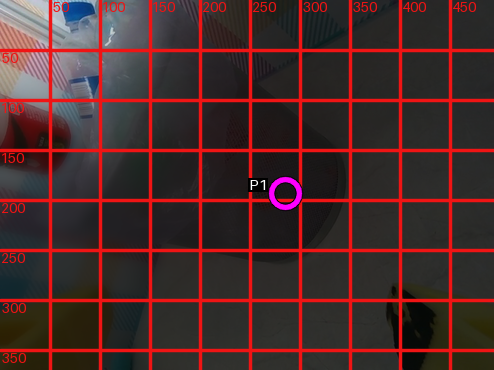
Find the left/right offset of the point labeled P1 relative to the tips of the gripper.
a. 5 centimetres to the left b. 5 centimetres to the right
b
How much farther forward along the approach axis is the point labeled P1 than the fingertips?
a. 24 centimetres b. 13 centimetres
a
